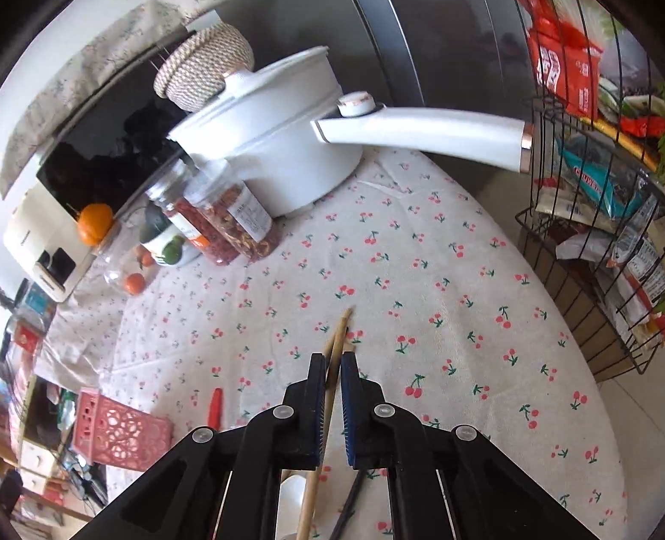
In camera coordinates, the long handle at pixel <427, 139> has a depth of 18.5 cm.
Between point <221, 277> and the wooden chopstick at pixel <339, 335>, the distance is 19.4 cm.
Between point <254, 87> and point <221, 277>, the one lying at greater depth is point <221, 277>.
Looking through the camera, the wooden chopstick at pixel <339, 335> is about 20.6 cm away.
As the crow flies, point <266, 292> to the long handle at pixel <427, 139> is 21.6 cm.
Between point <266, 292> and point <463, 256>, the one closer to the camera is point <463, 256>.
